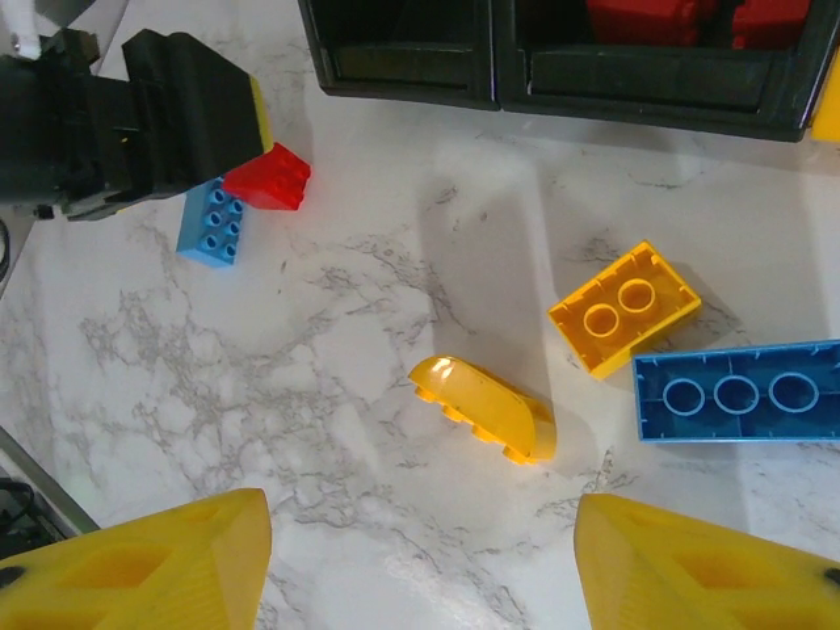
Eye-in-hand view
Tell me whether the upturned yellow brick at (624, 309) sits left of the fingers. no
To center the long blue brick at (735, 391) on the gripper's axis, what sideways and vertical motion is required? right: 10.7 cm, then down: 2.4 cm
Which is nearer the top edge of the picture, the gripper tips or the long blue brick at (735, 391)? the long blue brick at (735, 391)
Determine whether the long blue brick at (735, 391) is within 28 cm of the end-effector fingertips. yes
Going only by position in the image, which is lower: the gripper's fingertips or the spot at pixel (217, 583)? the spot at pixel (217, 583)
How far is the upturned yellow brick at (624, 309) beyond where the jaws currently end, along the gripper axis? ~11.4 cm
